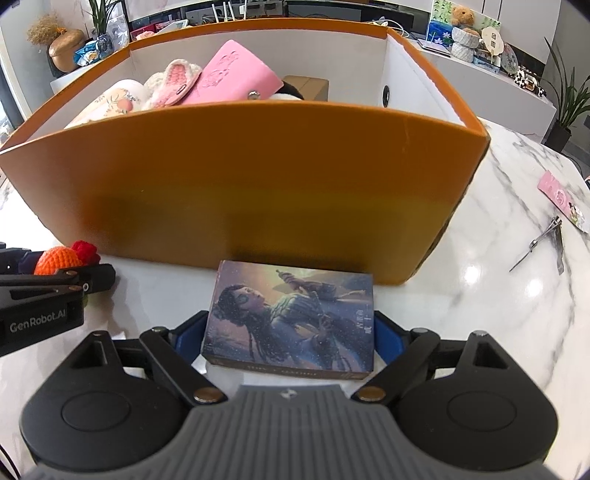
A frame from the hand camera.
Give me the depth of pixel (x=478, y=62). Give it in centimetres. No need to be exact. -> 86 cm
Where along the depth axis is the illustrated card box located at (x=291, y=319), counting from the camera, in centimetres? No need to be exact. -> 12 cm
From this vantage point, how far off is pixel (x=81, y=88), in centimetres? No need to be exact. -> 17 cm
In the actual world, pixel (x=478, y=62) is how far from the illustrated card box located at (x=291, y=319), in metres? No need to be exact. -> 1.49 m
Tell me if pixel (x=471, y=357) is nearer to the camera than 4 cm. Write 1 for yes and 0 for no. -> 0
